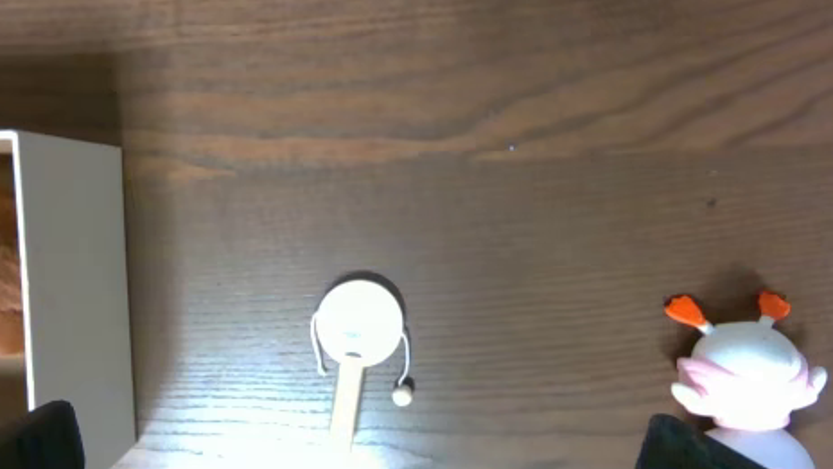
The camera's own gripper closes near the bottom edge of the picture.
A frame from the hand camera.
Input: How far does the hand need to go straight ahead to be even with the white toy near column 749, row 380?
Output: Approx. 0.17 m.
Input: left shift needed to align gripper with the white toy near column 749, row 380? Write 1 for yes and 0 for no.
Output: 0
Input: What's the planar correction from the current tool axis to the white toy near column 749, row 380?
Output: 0.20 m to the right / 0.12 m down.
